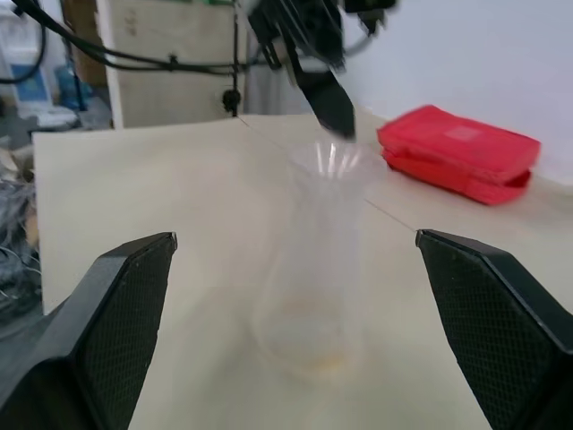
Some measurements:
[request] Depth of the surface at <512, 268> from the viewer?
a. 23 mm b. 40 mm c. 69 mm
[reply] c.
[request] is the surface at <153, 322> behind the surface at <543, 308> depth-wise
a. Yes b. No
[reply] a.
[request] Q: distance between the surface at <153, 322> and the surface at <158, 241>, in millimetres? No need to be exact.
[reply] 20 mm
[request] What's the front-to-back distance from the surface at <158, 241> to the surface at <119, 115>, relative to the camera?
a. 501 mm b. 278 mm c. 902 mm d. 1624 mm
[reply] c.
